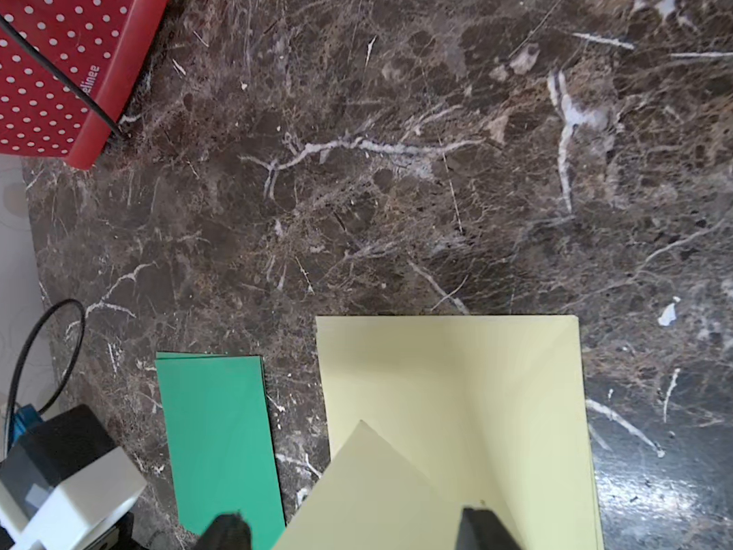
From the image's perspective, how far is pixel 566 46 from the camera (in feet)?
0.81

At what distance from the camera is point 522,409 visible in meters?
0.28

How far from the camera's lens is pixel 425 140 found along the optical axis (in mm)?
301

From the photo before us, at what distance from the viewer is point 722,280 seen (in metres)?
0.22

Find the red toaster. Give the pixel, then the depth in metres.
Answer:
(5,46), 0.390 metres

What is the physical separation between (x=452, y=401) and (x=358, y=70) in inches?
8.84

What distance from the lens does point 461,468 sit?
31.1 centimetres

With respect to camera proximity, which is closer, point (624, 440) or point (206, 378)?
point (624, 440)

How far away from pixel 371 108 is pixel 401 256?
0.325ft

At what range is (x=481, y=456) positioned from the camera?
30.1cm

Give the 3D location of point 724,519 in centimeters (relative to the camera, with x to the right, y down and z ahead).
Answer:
(17.4, 11.1, 22.8)

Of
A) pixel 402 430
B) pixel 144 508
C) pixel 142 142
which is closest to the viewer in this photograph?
pixel 402 430

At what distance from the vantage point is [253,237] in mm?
412

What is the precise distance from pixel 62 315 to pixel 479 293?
67.4 centimetres

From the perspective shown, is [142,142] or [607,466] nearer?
[607,466]

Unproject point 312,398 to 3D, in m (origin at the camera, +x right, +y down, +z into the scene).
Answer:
(-0.046, 0.098, 0.388)

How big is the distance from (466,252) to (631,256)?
9.1 centimetres

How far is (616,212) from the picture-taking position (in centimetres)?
24.2
